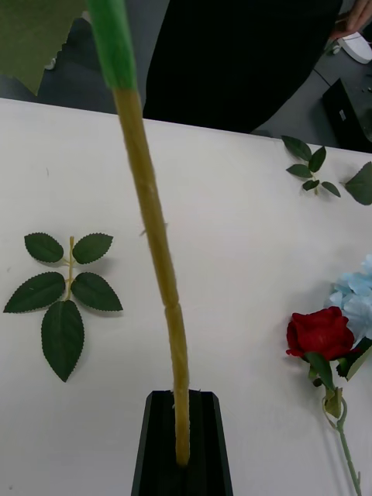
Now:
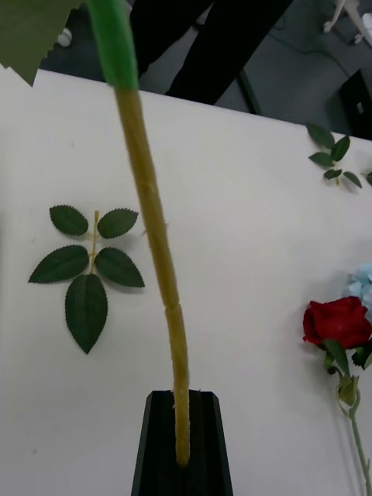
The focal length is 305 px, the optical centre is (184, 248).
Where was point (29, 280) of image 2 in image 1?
[4, 310]
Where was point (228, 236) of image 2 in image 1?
[207, 253]
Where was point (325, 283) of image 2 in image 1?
[308, 294]
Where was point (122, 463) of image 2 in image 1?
[103, 493]
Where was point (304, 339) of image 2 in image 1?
[288, 352]
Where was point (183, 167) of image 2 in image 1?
[159, 187]
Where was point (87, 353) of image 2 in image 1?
[64, 380]
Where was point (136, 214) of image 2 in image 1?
[110, 237]
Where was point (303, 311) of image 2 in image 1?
[286, 323]
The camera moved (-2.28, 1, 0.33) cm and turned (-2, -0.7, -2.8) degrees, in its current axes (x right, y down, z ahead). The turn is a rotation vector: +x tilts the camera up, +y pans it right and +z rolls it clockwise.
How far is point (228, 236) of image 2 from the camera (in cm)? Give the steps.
Same point in image 1: (207, 253)
Lens distortion: small
With the camera's turn undone = (207, 253) rotated by (2, 0.7, 2.8) degrees = (211, 244)
Parallax in x = 211 - 228 = -17 px
Pixels from centre = 211 - 184 = 27 px
Depth = (focal length × move right - pixels from centre × move ahead) / parallax = (305 × (-2.28) - 27 × 0.33) / (-17) = (-695.4 - 8.91) / (-17) = -704.31 / (-17) = 41.4 cm
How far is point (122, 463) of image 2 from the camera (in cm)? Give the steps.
Same point in image 1: (103, 493)
Lens distortion: too large to triangulate
Depth ≈ 27.4 cm
